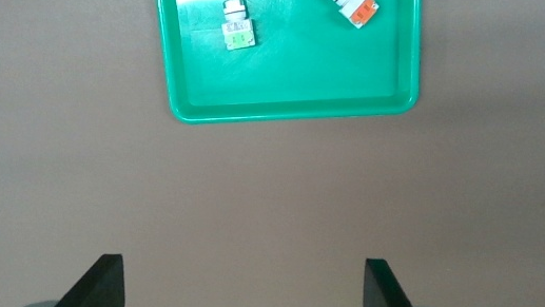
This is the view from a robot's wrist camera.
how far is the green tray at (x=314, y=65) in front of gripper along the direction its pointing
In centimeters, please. 41.1
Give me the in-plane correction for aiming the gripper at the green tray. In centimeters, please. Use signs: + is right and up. (+7.1, +11.2)
